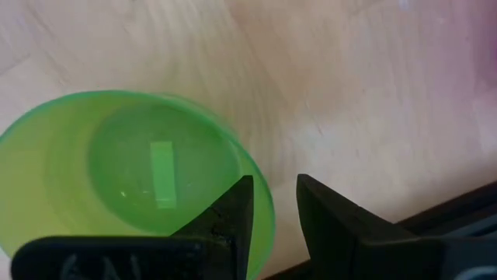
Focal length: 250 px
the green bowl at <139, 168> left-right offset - left: 7 centimeters
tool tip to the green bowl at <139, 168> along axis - 3 centimeters
